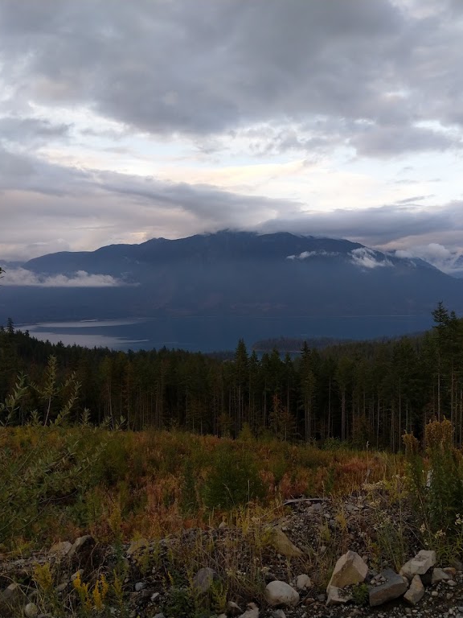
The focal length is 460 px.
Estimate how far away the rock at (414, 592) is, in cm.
340.8
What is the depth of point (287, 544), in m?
4.36
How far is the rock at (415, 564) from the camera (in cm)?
361.7
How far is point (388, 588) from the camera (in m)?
3.42
